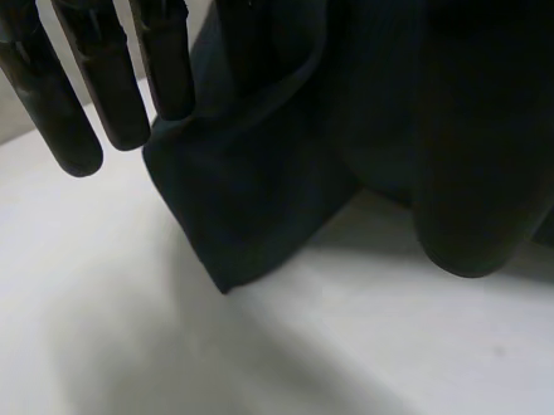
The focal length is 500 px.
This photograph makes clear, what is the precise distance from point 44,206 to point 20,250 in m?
0.060

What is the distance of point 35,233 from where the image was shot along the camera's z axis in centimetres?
42.4

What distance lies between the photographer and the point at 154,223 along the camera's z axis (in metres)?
0.402

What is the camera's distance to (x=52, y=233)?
420mm

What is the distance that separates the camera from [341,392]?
25.7cm

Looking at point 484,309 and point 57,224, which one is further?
point 57,224

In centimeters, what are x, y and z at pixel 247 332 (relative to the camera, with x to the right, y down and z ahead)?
(-1.8, 7.7, 29.9)

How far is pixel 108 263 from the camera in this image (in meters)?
0.373

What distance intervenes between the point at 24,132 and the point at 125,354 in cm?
42.3

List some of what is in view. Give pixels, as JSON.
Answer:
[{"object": "shorts", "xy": [254, 184]}]

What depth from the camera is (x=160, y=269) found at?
0.357 m

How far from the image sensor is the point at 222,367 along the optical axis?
0.925 feet

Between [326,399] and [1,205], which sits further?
[1,205]

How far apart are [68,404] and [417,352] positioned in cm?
20.3

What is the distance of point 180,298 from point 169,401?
76 millimetres

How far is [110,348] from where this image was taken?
1.011ft

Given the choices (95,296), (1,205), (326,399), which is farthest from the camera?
(1,205)

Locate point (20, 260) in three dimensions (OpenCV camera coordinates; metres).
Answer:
(-0.215, 0.045, 0.398)
